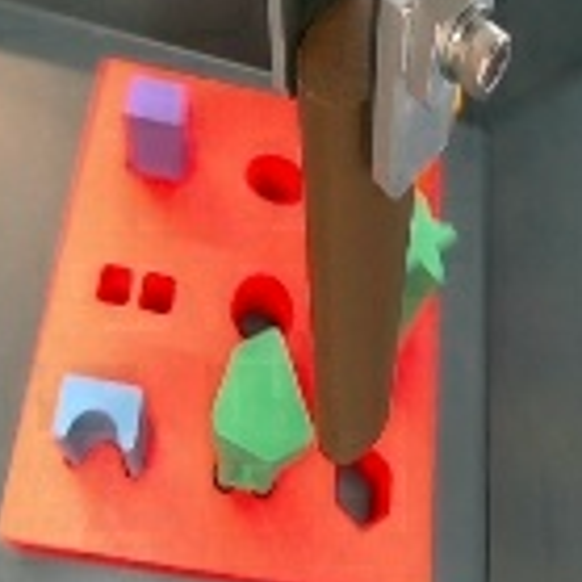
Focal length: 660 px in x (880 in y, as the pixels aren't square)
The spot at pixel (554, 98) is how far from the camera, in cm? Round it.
approx. 48 cm
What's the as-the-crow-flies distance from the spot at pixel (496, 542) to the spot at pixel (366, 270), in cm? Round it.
approx. 29 cm
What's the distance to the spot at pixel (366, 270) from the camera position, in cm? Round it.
approx. 18 cm
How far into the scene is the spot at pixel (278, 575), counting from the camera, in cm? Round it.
approx. 36 cm
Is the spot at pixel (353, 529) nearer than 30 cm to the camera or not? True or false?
false
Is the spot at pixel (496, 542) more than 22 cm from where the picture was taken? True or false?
true
